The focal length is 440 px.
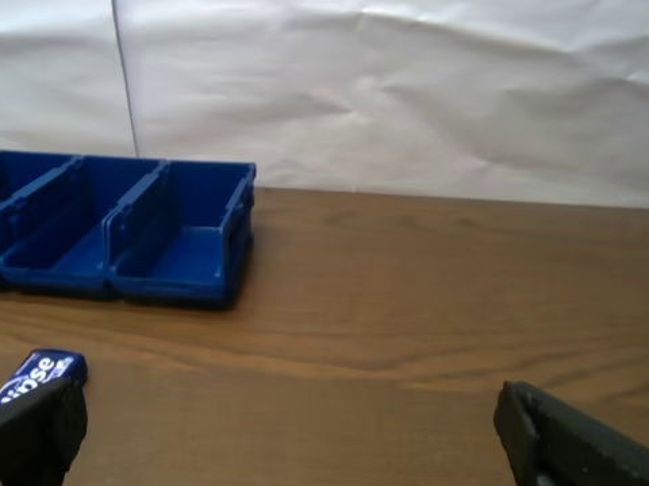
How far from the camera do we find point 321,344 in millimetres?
357

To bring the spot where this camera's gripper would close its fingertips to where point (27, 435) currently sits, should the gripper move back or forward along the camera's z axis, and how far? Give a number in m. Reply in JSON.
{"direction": "back", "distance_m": 0.026}

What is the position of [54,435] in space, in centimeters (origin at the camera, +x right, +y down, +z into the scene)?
(-5.2, 3.7, 8.1)

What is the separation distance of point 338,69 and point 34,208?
34.9 cm

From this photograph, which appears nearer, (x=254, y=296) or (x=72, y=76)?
(x=254, y=296)

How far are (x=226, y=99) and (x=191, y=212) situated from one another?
14.5 centimetres

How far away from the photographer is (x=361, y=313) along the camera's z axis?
39.7cm

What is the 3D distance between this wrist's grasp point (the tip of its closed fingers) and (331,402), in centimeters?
22.2

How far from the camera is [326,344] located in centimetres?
35.8

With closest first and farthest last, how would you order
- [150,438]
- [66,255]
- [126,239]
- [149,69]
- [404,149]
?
[150,438] < [126,239] < [66,255] < [149,69] < [404,149]

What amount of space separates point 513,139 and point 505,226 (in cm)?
11.4

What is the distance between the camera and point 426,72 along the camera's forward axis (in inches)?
21.31

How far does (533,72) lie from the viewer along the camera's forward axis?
0.543 metres

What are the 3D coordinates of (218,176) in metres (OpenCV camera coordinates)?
(-0.116, -0.073, 0.478)

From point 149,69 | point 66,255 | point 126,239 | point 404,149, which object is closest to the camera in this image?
point 126,239

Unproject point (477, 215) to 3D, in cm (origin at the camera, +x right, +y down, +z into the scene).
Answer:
(19.9, -3.6, 59.2)

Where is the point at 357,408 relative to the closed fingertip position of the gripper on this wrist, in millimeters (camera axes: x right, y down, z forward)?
(29, 82, 206)

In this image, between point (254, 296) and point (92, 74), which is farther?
point (92, 74)

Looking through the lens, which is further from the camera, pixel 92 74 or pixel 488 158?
pixel 488 158

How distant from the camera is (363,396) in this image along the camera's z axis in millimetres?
315

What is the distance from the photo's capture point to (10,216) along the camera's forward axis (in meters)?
0.357

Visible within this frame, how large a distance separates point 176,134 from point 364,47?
0.827 ft

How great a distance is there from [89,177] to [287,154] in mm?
239

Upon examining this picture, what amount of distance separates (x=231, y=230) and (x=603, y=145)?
0.497m

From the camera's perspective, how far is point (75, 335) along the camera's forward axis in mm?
339

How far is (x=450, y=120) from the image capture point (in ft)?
1.872

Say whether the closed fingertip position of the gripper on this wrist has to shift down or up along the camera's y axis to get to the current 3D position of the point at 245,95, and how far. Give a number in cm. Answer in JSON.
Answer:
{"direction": "up", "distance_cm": 20.8}
